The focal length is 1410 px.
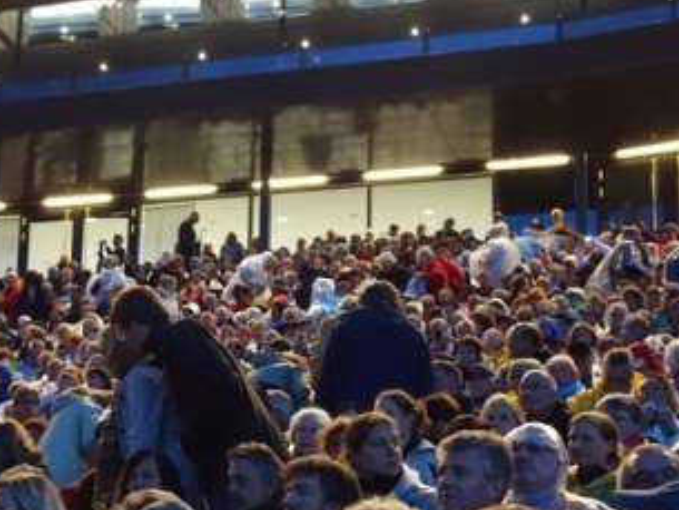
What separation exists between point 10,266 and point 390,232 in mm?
10691

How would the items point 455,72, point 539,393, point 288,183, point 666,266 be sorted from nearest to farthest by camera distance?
point 539,393 → point 666,266 → point 455,72 → point 288,183

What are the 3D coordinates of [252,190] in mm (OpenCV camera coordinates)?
(-1738, -1285, 28056)

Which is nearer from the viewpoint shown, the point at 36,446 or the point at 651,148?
the point at 36,446

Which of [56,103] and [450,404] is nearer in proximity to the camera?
[450,404]

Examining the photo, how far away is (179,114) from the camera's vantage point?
25.0 meters

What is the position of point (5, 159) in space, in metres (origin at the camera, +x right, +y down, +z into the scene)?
(-6.52, -1.88, 27.09)

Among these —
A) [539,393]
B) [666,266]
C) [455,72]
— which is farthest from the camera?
[455,72]

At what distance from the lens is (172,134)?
84.7 ft

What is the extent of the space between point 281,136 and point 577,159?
5248 millimetres

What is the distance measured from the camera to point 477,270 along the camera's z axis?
17615 mm

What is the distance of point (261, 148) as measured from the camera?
86.2 feet

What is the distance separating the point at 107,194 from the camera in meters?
28.9

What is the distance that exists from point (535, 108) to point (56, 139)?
8.76 m

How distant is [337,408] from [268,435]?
96.7 inches

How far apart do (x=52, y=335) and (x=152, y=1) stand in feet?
37.5

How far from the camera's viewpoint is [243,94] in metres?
24.7

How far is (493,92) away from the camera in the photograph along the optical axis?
2355cm

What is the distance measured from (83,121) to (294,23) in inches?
167

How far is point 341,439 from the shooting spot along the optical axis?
258 inches

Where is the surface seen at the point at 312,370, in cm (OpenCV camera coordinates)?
(-18, 75, 911)

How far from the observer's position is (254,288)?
64.2 ft

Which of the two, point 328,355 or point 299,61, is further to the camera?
point 299,61
